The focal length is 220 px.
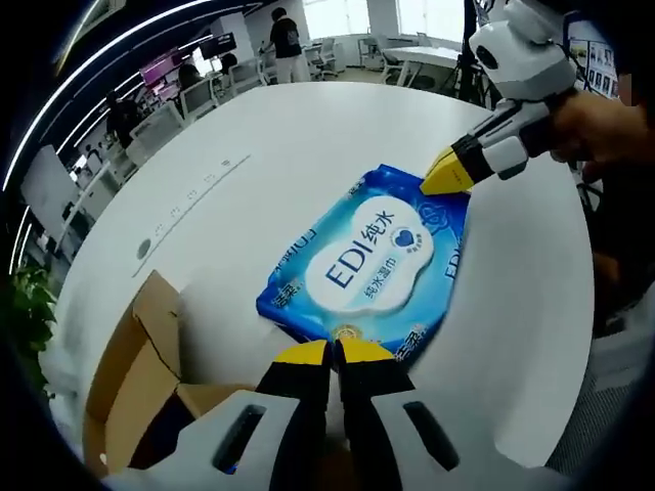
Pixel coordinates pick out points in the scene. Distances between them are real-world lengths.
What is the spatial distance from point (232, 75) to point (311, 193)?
3050mm

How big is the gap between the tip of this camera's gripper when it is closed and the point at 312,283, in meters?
0.036

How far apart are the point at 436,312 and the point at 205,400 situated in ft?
0.478

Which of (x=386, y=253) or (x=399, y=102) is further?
(x=399, y=102)

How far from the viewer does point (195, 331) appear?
0.563ft

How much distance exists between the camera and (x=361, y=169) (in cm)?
26.3

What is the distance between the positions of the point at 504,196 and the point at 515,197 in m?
0.021

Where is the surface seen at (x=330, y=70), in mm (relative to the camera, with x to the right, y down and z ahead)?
(-108, -3551, 3366)

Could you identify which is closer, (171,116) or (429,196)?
(429,196)

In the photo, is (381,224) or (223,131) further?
(223,131)

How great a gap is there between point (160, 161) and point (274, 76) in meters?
3.117

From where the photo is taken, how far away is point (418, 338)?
11.7 centimetres

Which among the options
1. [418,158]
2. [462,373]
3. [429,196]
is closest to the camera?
[462,373]

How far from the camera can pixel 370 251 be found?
0.510 feet

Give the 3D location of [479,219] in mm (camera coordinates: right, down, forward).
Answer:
(154, -27, 194)

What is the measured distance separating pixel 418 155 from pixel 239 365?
319mm

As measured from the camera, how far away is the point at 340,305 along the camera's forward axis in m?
0.136

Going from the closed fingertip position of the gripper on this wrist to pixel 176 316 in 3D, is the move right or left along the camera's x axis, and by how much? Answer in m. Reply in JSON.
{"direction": "left", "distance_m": 0.123}

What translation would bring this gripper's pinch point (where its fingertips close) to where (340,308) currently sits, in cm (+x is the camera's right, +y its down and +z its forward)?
(0.6, -0.9, 1.1)

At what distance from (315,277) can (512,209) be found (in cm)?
23.9

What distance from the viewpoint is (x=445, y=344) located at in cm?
13.8

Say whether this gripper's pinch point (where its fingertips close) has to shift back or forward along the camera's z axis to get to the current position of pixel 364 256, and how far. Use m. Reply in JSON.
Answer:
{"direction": "forward", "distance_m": 0.029}

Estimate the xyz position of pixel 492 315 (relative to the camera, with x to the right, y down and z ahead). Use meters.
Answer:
(0.133, 0.060, 0.140)

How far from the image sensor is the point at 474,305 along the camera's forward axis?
14.9 centimetres

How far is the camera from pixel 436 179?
0.157m

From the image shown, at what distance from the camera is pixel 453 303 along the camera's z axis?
15.4 cm

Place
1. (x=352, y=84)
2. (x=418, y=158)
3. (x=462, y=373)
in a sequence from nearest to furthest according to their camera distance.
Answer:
(x=462, y=373), (x=418, y=158), (x=352, y=84)
